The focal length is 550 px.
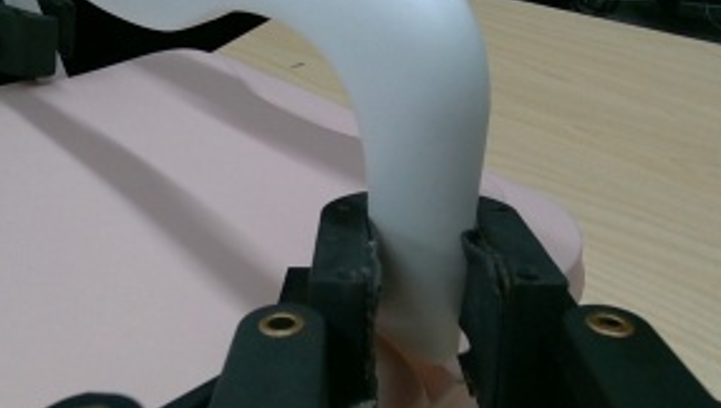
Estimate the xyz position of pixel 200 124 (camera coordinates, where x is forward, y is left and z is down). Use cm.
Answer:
(19.2, 5.6, -2.8)

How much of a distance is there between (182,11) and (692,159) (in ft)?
1.24

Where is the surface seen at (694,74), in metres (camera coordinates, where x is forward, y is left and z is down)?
(0.442, -0.273, -0.106)

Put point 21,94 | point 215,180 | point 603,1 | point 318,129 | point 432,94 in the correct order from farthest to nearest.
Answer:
point 603,1, point 21,94, point 318,129, point 215,180, point 432,94

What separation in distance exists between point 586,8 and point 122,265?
1964mm

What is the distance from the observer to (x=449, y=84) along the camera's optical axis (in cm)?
7.7

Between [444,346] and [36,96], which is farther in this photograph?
[36,96]

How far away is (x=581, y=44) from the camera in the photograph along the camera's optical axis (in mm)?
499

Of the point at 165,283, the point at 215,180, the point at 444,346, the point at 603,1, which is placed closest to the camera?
the point at 444,346

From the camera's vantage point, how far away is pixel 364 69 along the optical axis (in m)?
0.08

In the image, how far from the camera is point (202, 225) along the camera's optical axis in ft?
0.48

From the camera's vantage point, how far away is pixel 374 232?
90mm

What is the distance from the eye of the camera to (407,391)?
0.317 feet

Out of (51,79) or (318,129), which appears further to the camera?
(51,79)

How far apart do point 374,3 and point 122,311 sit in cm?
8.1

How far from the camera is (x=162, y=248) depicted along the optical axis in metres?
0.14

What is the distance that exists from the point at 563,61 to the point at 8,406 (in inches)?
18.97

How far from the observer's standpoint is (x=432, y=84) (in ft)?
0.25

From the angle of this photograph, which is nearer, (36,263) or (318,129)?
(36,263)

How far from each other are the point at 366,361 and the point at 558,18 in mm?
543

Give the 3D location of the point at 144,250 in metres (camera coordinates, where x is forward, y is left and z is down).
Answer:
(0.137, 0.054, 0.012)

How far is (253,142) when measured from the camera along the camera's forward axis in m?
0.18
